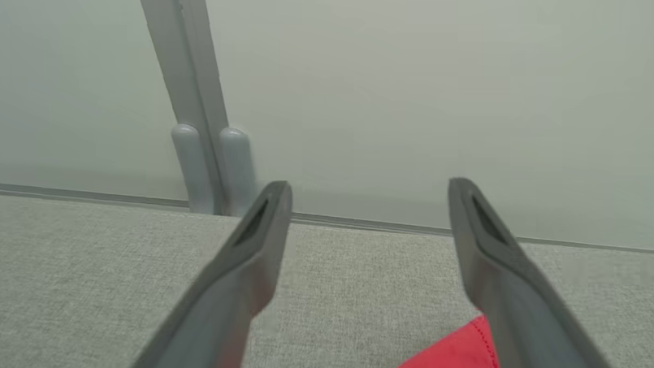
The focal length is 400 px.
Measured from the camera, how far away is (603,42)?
1.302 feet

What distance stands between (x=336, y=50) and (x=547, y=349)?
42.0 cm

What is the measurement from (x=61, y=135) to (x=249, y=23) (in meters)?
0.347

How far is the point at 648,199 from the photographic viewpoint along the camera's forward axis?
0.537 meters

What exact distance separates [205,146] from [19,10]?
25.9cm

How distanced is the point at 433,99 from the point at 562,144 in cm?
18.2

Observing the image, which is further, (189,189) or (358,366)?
(189,189)

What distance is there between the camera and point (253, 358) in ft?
0.707

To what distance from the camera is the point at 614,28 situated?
0.385 meters

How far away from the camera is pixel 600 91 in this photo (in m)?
0.435

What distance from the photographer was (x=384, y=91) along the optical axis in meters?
0.471

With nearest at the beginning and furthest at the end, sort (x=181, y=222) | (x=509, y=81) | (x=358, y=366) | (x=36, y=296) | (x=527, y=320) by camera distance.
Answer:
1. (x=527, y=320)
2. (x=358, y=366)
3. (x=36, y=296)
4. (x=181, y=222)
5. (x=509, y=81)

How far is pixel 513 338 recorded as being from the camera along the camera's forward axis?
67mm

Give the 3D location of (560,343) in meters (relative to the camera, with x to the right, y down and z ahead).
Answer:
(0.037, 0.025, 0.062)

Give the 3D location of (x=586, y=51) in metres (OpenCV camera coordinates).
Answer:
(0.281, -0.143, 0.405)

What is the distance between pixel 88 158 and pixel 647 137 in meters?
0.768

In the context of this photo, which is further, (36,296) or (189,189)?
(189,189)

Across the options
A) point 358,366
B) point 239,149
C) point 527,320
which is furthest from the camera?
point 239,149

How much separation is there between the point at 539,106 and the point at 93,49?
538 millimetres

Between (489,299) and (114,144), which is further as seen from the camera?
(114,144)

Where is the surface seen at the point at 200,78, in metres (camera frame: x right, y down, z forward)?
(-0.154, -0.129, 0.493)

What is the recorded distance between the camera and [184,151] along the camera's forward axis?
570 mm

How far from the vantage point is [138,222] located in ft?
0.976
